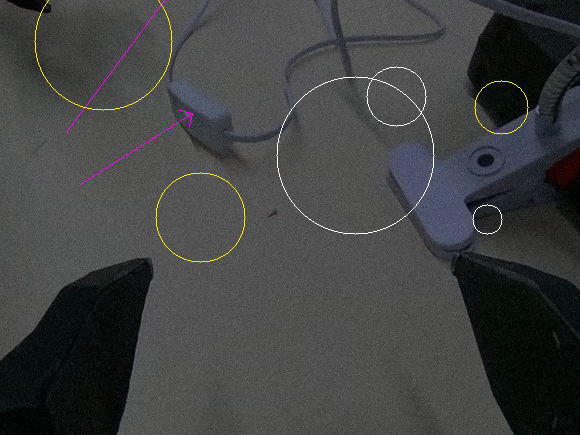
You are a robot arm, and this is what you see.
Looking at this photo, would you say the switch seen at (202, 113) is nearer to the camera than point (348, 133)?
yes
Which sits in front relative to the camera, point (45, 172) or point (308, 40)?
point (45, 172)
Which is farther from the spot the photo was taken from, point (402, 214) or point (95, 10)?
point (95, 10)
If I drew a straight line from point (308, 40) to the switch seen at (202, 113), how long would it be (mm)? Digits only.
145
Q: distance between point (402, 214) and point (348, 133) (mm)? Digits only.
71
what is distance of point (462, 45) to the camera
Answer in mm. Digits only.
368
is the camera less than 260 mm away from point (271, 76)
no
